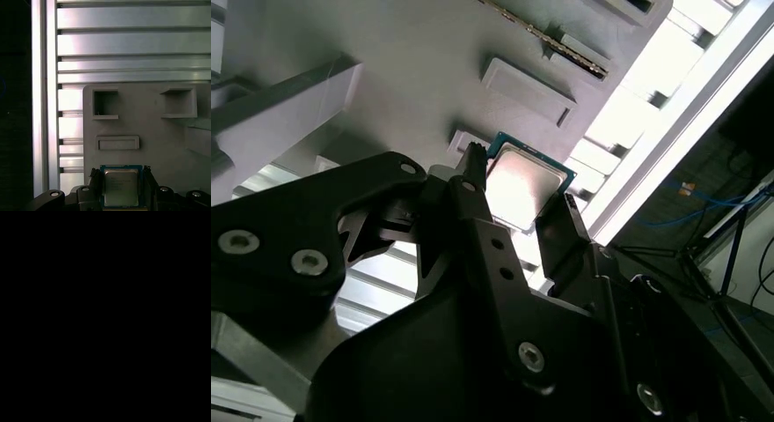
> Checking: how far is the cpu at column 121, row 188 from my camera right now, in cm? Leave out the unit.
14.4
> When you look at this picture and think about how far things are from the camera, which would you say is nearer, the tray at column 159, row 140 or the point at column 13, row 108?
tray at column 159, row 140
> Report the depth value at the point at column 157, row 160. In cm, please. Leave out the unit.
23.8
